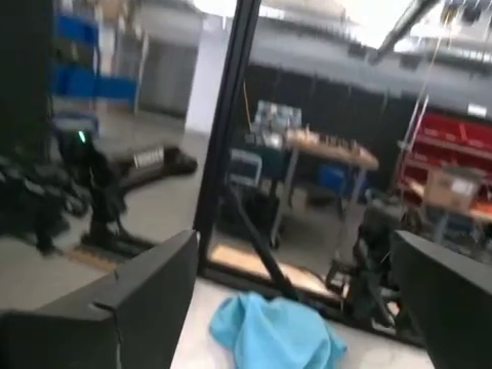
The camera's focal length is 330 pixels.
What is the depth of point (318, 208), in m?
3.273
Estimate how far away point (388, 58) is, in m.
3.576
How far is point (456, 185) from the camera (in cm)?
251.6
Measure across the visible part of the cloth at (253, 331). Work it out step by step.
Physical span ≈ 21.5 cm
Edge pixels: (210, 331), (331, 331)
Span in pixels = 331 - 210 = 121 px
